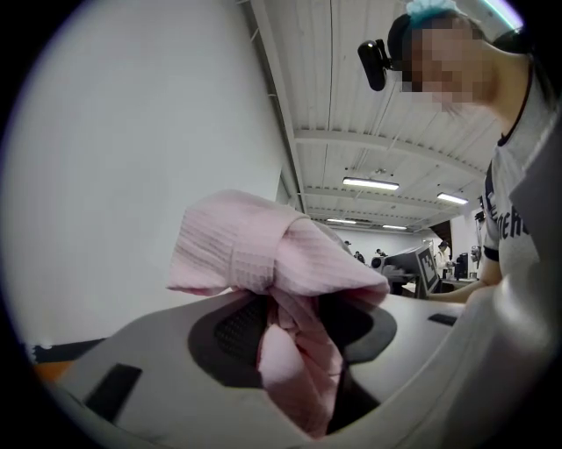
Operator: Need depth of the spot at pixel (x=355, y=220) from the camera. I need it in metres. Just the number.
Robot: 4.25
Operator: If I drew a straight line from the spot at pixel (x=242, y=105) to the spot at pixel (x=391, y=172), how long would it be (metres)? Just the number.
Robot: 3.08
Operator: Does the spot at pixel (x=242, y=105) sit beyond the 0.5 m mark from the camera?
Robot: Yes.
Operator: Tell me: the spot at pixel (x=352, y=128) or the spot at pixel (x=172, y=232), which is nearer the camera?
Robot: spot at pixel (x=172, y=232)
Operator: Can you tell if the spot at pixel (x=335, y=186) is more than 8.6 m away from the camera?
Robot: No.
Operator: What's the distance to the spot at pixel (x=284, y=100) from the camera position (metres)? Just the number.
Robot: 1.20
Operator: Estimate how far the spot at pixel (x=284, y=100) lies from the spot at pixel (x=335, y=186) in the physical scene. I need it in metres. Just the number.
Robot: 2.68
